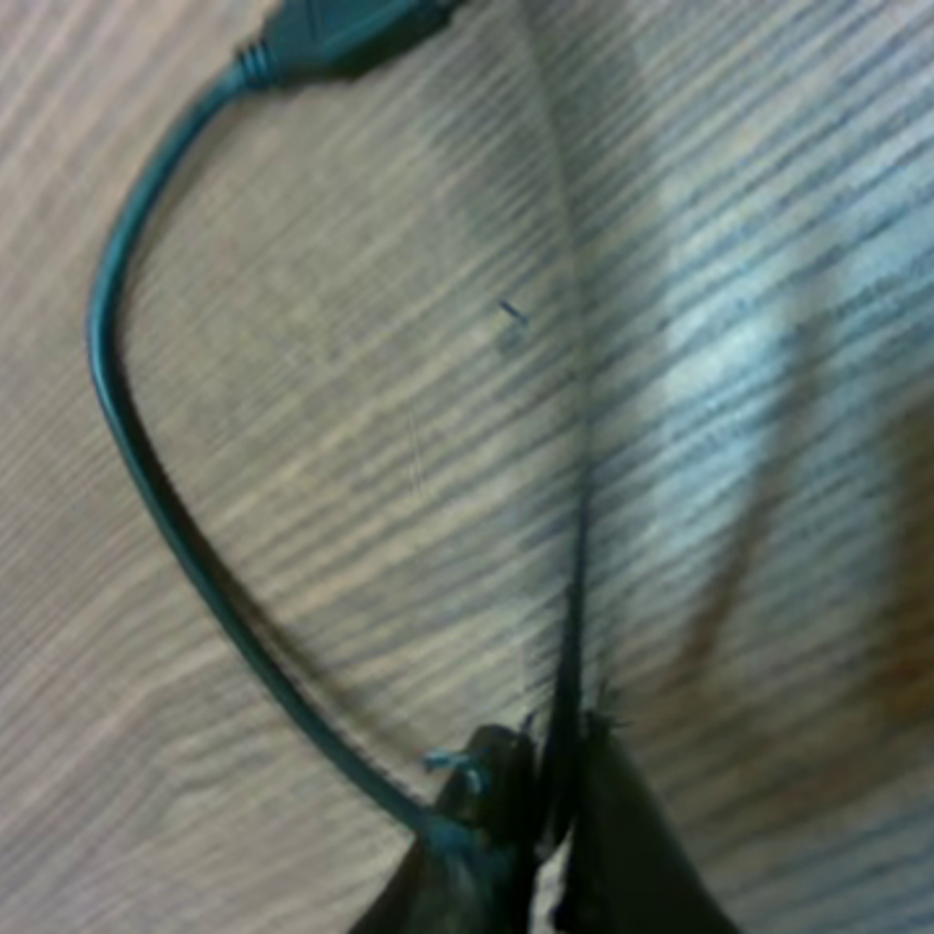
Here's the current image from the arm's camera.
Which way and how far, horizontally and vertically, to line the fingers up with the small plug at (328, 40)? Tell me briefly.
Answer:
Shift 4.1 cm to the left and 7.7 cm up.
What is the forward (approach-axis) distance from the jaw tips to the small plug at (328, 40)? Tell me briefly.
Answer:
8.7 cm ahead.
